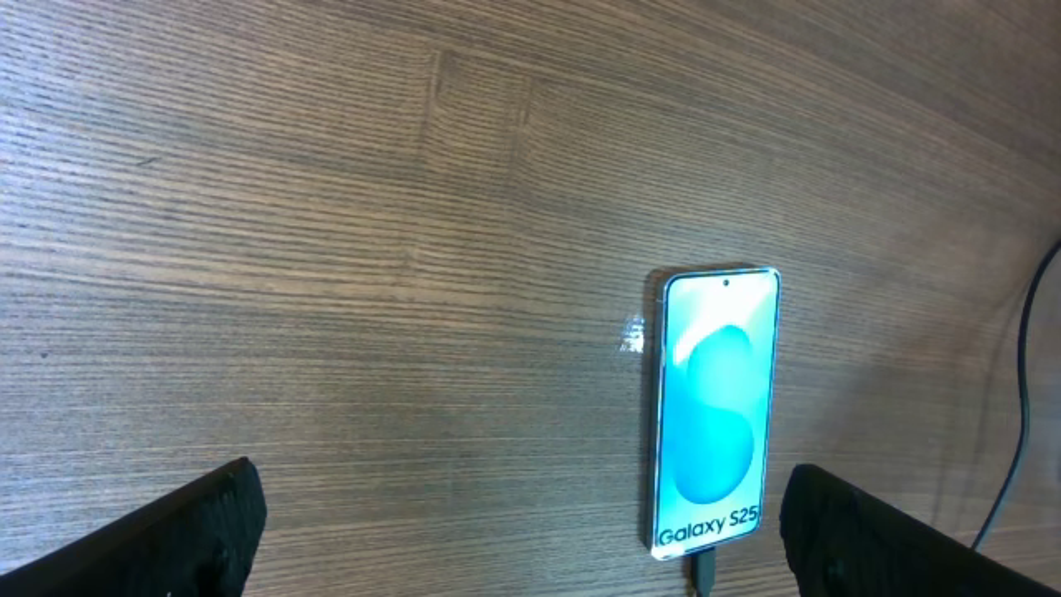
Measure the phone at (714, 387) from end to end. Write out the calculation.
Physical size: about 14.5 cm
Opposite edges: (707, 547), (720, 270)
Size in the image = sqrt((720 - 707)^2 + (547 - 270)^2) = 277 px
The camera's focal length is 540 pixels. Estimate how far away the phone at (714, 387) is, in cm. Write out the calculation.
Depth = focal length * physical size / size in the image = 540 * 14.5 / 277 = 28.3 cm
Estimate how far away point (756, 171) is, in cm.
26.4
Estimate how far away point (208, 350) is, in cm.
18.2
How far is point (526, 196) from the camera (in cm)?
21.9
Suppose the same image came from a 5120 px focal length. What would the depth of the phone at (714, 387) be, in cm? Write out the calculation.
Depth = focal length * physical size / size in the image = 5120 * 14.5 / 277 = 268.0 cm
